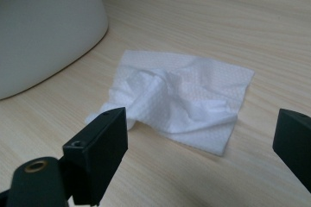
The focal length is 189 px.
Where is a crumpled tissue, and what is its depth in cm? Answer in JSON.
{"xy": [181, 99], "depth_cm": 16.5}
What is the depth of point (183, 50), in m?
0.21
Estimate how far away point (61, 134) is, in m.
0.16
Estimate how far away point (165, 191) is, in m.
0.13
